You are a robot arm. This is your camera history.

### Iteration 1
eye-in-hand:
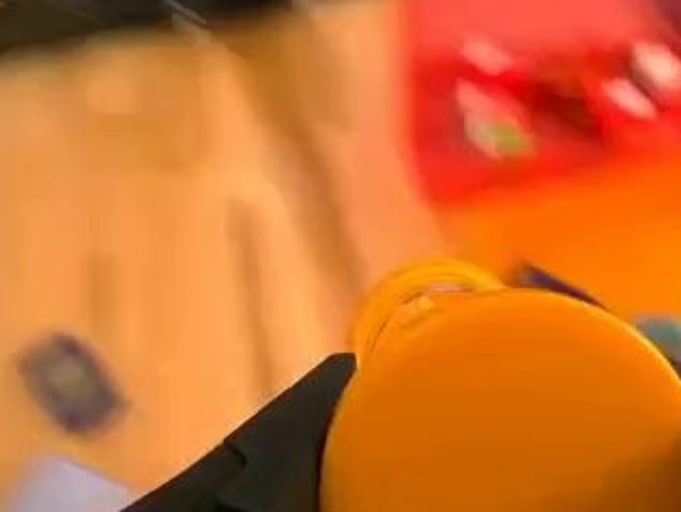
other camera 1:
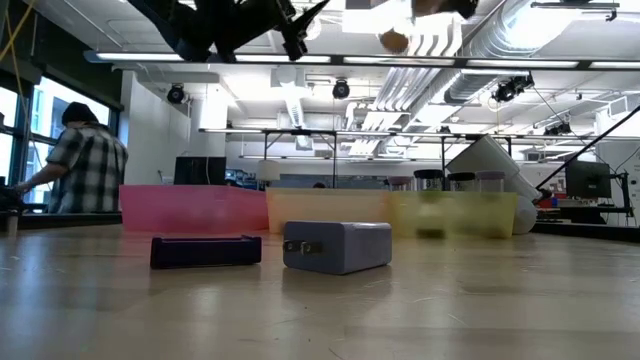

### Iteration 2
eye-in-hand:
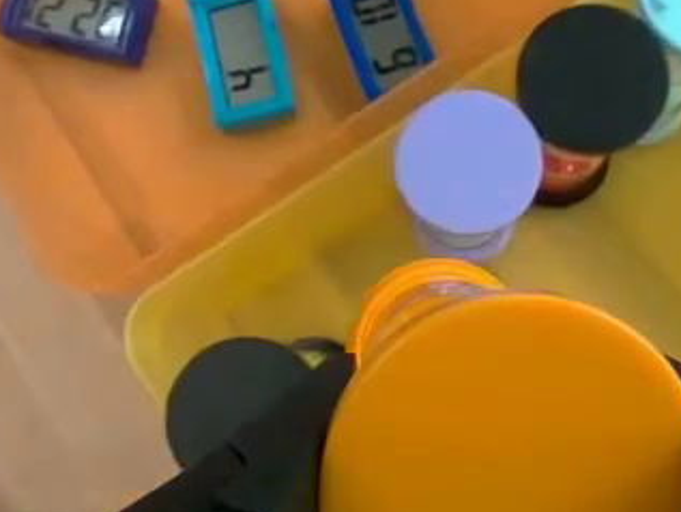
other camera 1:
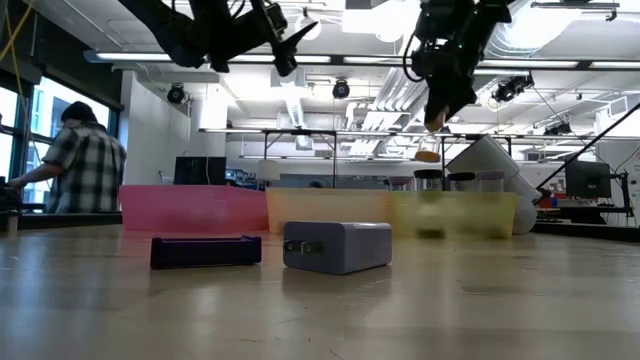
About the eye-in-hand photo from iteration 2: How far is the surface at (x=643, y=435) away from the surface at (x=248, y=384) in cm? Roughly 14.8 cm in a straight line.
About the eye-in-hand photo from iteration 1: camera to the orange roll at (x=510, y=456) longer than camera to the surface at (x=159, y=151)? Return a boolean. False
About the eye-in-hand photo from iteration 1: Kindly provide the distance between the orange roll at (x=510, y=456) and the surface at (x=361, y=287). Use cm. Looks like 41.5 cm.
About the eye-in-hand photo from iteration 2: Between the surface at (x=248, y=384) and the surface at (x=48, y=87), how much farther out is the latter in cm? Around 13.5 cm deeper.
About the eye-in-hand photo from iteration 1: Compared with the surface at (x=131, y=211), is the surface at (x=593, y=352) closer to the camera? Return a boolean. True
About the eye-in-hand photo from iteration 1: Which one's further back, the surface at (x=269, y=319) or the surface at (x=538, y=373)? Looks like the surface at (x=269, y=319).
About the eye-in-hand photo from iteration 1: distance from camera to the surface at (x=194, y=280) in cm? The depth is 51.1 cm.
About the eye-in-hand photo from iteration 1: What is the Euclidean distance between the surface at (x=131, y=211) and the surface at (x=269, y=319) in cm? Straight line: 15.1 cm.
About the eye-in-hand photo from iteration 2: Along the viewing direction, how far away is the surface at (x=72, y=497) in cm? Looks like 31.8 cm.
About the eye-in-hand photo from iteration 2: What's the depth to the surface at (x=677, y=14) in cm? About 19.7 cm from the camera.
